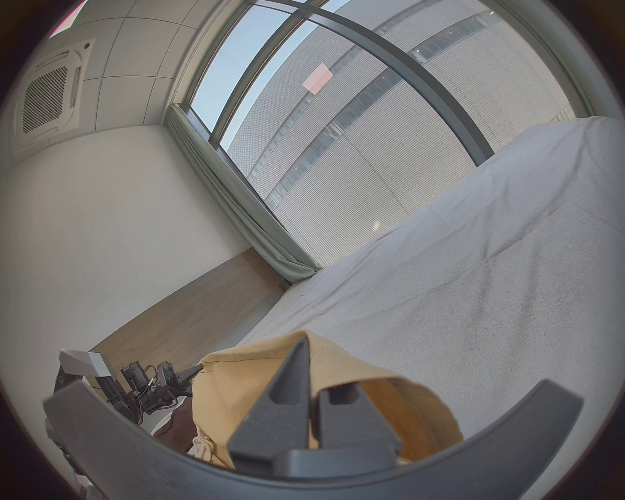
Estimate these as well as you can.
<question>Has pixel (301, 135) got more than 20 inches of space between it and the camera?
A. Yes
B. No</question>
<answer>A</answer>
<question>Has pixel (416, 222) got more than 50 inches of space between it and the camera?
A. No
B. Yes</question>
<answer>A</answer>
<question>Has pixel (173, 278) got more than 76 inches of space between it and the camera?
A. Yes
B. No</question>
<answer>B</answer>
<question>Has pixel (214, 169) got more than 70 inches of space between it and the camera?
A. Yes
B. No</question>
<answer>B</answer>
<question>Has pixel (230, 181) got more than 120 inches of space between it and the camera?
A. No
B. Yes</question>
<answer>A</answer>
<question>Has pixel (270, 187) got more than 20 inches of space between it and the camera?
A. No
B. Yes</question>
<answer>B</answer>
<question>What's the camera's distance to pixel (188, 236)?
A. 43.2 inches
B. 21.8 inches
C. 30.6 inches
D. 60.8 inches</question>
<answer>A</answer>
